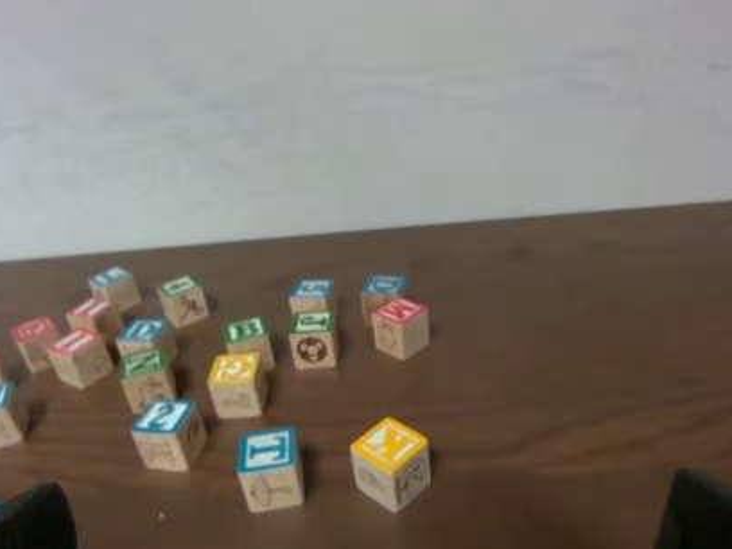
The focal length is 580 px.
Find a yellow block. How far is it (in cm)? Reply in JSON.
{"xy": [392, 442], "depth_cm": 30.1}
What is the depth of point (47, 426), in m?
0.393
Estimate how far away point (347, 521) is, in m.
0.298
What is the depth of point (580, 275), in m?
0.488
